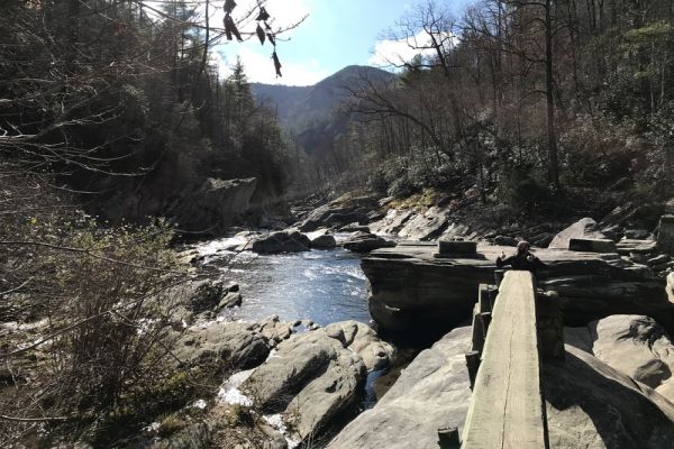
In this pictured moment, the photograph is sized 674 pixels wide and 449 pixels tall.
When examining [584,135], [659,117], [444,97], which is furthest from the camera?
[444,97]

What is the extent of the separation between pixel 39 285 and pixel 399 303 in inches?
360

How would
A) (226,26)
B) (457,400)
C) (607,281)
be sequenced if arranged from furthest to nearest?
(607,281) > (457,400) > (226,26)

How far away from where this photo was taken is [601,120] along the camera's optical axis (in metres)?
23.9

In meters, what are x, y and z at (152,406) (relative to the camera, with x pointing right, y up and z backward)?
(-2.69, -2.66, -7.07)

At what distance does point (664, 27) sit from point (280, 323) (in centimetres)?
1906

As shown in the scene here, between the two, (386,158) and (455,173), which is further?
(386,158)

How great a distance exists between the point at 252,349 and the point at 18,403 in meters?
5.61

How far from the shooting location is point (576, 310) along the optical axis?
393 inches

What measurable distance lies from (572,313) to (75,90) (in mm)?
10007

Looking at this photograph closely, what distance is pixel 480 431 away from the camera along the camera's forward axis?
6.24ft

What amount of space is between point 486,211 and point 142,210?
21.5 meters

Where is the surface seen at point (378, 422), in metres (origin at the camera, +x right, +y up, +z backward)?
(0.47, -2.26, -5.52)

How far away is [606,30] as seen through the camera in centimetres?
2853

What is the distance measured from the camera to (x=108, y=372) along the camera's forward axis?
6.89 metres

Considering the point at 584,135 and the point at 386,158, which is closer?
the point at 584,135

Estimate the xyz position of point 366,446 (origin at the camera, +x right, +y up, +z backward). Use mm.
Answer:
(316, -2352, -5145)

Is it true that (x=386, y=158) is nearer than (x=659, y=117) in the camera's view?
No

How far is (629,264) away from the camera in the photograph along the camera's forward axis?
33.5 feet

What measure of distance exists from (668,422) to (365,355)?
6.59 metres

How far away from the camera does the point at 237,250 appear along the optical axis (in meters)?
2.80

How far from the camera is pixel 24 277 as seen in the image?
3.63 metres

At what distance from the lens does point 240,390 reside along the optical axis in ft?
26.6
